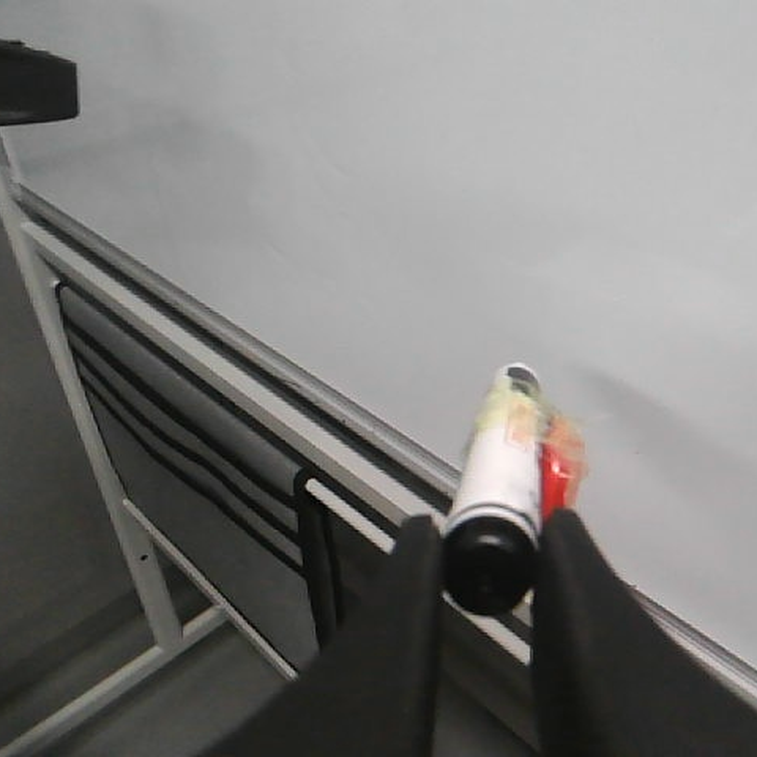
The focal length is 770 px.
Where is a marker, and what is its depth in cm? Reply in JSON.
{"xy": [492, 527], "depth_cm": 10.6}
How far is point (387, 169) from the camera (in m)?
0.334
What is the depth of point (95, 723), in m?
1.193
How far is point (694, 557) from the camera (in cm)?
31.1
